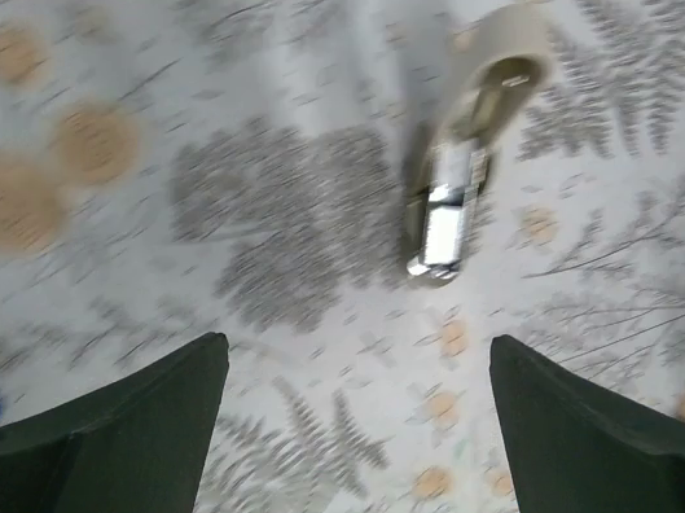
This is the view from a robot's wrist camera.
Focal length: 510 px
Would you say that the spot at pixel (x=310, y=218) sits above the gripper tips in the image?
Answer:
yes
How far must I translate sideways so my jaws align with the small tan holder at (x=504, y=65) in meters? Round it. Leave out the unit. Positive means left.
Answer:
-0.04
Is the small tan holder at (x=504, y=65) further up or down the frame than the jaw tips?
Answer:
up
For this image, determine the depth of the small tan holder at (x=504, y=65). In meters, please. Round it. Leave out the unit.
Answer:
0.13
